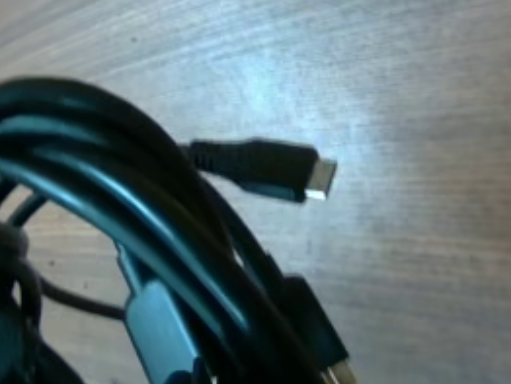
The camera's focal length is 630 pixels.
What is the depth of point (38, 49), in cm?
42.2
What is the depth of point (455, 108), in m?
0.23
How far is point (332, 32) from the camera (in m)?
0.27
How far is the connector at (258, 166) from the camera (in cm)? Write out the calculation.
True span ~ 1.5 cm
Endpoints: (254, 192), (264, 138)
Span in pixels = sqrt((264 - 254)**2 + (192 - 138)**2) = 55 px
Distance from the camera = focal length * true span / span in pixels = 630 * 1.5 / 55 = 17.2 cm
